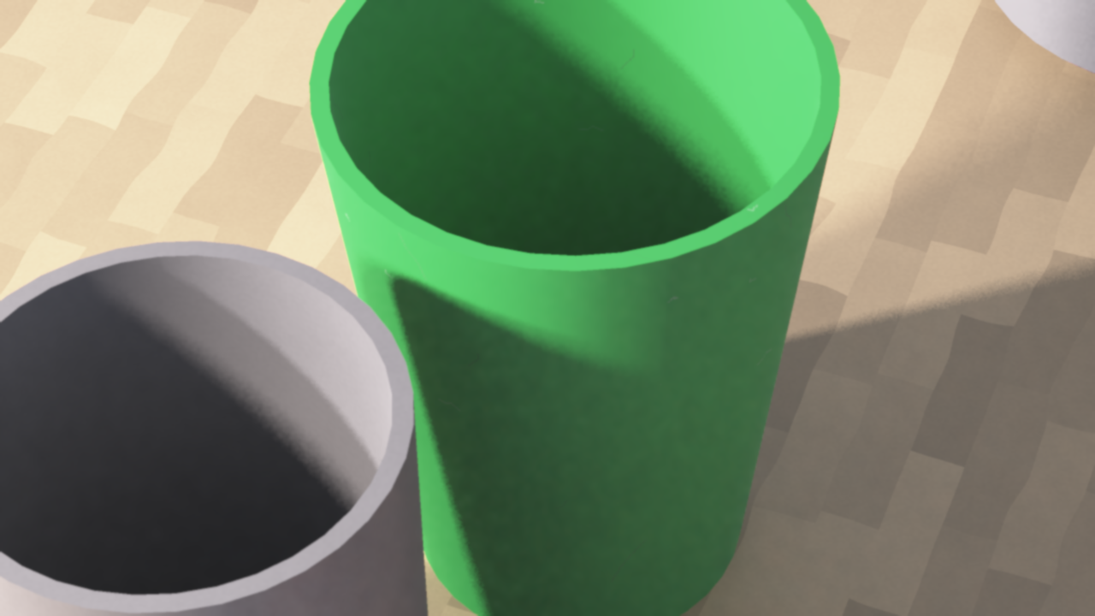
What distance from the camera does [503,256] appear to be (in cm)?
47.0

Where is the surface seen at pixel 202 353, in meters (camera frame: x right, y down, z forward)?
(-0.052, 0.007, 0.488)

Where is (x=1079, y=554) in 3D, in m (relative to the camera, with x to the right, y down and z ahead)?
(0.092, 0.043, 0.563)

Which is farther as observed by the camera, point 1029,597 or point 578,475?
point 1029,597

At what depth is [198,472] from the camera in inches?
20.02

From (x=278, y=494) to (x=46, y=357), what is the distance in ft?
0.165

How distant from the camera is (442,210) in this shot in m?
0.547

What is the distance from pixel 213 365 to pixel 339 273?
0.124 meters

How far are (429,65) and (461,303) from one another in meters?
0.062

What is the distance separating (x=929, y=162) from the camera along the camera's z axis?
631mm

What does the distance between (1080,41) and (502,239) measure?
0.465ft

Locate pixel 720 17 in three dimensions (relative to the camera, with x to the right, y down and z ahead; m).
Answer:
(0.028, -0.047, 0.523)

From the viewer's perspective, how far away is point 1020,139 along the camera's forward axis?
635mm

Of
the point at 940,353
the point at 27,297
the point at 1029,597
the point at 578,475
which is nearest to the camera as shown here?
the point at 27,297

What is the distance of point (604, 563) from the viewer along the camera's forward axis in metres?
0.532

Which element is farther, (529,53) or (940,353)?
(940,353)

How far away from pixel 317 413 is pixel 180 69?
0.586 feet

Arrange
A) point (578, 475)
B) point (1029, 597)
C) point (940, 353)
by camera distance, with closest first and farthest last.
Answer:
point (578, 475) → point (1029, 597) → point (940, 353)

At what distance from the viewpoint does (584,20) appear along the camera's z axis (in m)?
0.534

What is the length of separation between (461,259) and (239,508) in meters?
0.069

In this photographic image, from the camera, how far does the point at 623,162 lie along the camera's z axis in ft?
1.808

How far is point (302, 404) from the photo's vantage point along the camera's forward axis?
49.1cm

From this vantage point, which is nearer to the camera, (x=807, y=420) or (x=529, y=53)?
(x=529, y=53)
